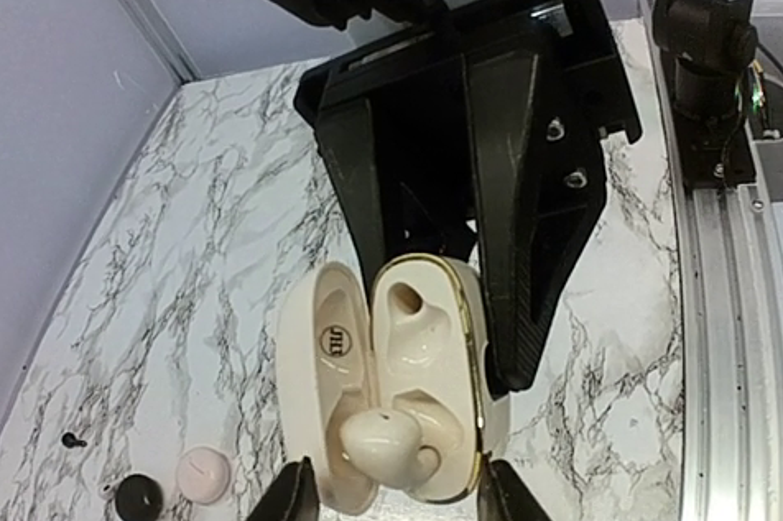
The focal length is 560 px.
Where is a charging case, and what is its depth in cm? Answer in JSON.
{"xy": [408, 355], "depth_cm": 11.4}
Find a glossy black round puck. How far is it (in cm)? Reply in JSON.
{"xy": [138, 495], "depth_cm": 40.5}
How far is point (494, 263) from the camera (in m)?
0.118
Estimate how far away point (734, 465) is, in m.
0.293
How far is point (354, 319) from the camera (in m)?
0.119
